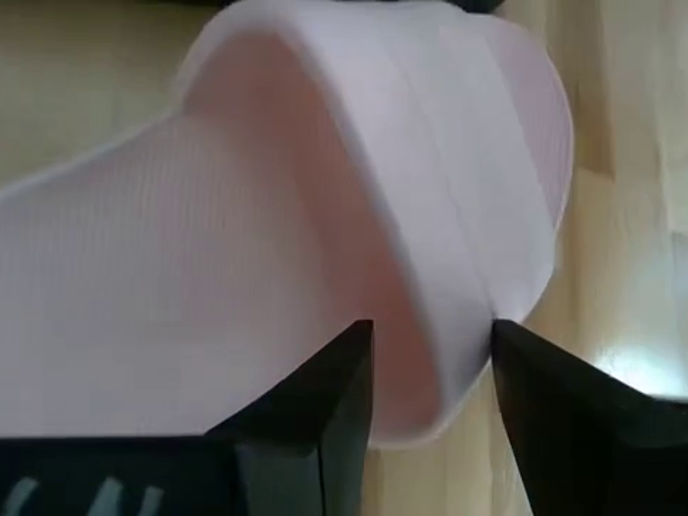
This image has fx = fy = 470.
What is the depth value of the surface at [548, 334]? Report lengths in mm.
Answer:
Roughly 185 mm.
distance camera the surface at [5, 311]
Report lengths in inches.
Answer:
It's about 4.4 in away.
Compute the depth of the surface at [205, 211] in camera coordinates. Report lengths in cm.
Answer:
13.1 cm, roughly.
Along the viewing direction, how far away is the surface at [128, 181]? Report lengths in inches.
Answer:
The surface at [128, 181] sits about 4.9 in away.
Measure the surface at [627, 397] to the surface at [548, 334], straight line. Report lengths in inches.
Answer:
About 5.1 in.
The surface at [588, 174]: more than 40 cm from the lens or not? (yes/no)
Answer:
No.
